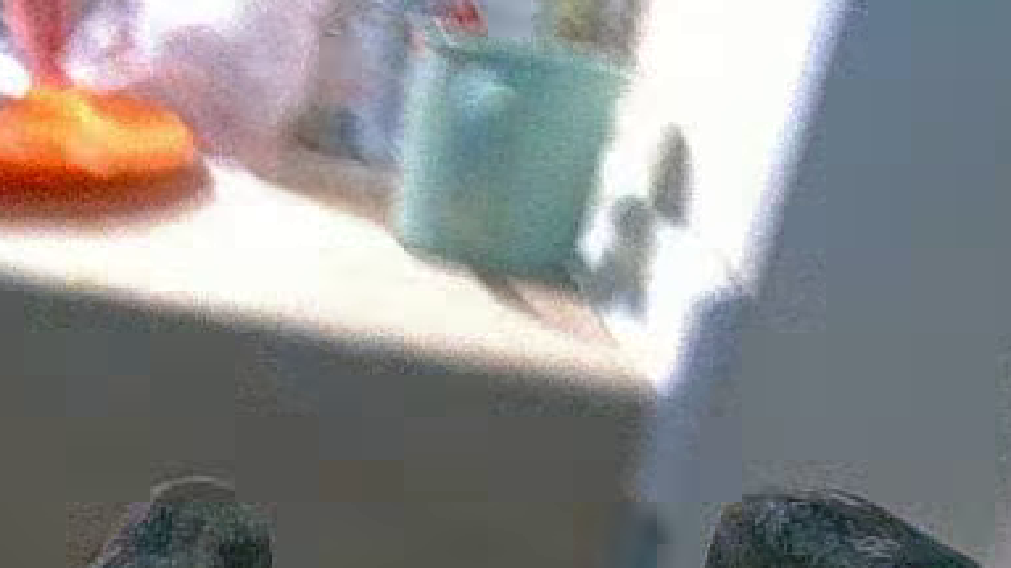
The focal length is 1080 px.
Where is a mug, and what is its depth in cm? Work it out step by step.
Position in the image: (505, 117)
Opposite edges: (404, 124), (595, 177)
Apparent span = √((595 - 404)² + (177 - 124)²) = 198 px
Physical span ≈ 7.3 cm
Depth = focal length · physical span / apparent span = 1080 · 7.3 / 198 = 39.8 cm
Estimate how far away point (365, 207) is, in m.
0.466
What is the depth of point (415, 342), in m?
0.300
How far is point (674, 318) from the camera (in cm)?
30.1
